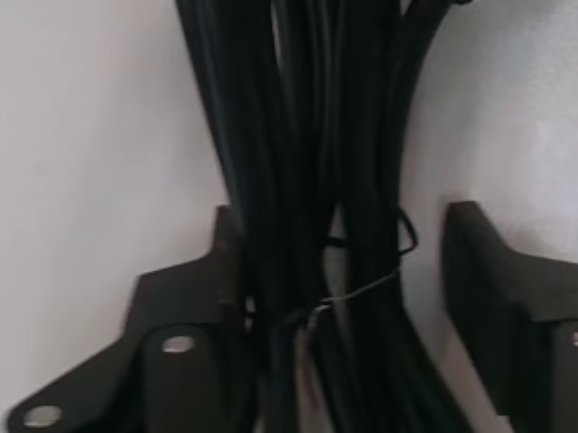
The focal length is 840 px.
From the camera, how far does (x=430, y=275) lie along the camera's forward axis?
0.166 m

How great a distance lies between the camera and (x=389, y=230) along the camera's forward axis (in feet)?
0.485

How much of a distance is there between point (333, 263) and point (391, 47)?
0.040 metres

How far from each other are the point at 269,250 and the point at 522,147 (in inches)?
2.16

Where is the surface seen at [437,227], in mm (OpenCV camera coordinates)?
(29, 2, 163)

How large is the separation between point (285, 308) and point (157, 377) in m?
0.038

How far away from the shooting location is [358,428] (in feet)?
0.506

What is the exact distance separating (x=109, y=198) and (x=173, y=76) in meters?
0.028

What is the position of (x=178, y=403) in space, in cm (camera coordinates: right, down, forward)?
(-1.4, 2.4, 10.7)

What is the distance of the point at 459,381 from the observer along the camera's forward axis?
0.168m

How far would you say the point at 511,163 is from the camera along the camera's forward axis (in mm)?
161

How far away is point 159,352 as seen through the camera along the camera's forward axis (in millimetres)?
117

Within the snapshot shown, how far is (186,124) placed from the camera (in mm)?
171

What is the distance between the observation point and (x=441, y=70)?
159 millimetres

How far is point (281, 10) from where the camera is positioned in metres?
0.141

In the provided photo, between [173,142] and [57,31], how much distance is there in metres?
0.032

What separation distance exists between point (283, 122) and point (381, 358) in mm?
47

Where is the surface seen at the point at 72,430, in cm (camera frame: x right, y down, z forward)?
(-2.7, 2.7, 10.5)
